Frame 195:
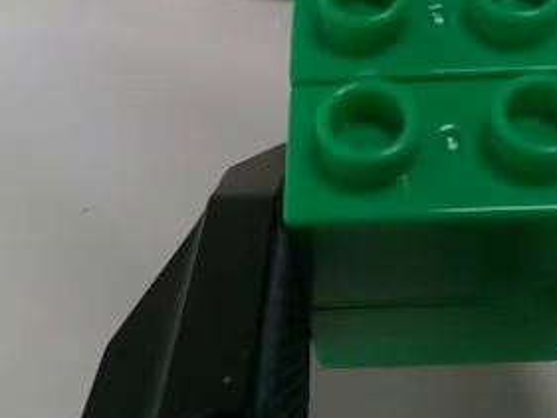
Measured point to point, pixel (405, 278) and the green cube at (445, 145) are 15 mm apart.
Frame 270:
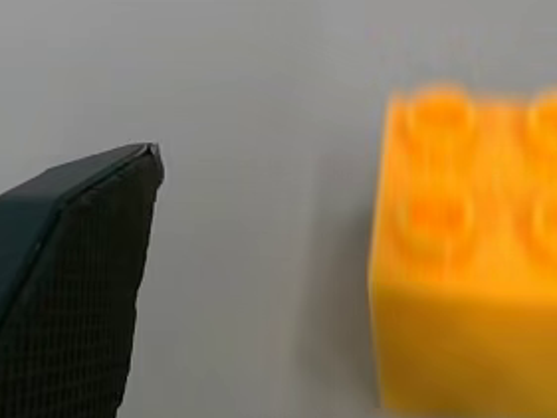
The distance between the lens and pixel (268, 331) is 130 mm.
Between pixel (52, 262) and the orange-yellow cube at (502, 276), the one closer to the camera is pixel (52, 262).
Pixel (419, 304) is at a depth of 102 mm.
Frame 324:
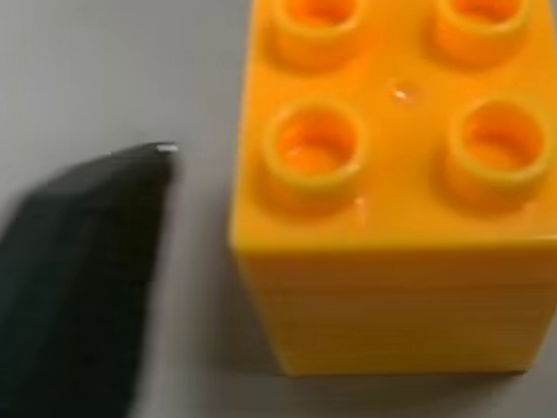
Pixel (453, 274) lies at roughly 77 mm from the camera.
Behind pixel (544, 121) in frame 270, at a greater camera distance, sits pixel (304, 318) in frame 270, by 23 mm.
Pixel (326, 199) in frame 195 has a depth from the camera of 75 mm.
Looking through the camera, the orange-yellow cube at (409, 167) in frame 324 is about 77 mm away.
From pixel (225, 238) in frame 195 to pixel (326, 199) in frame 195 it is 10 mm.
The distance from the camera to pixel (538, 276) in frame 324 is 77 mm.
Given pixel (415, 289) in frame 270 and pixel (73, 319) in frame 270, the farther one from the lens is pixel (415, 289) in frame 270.
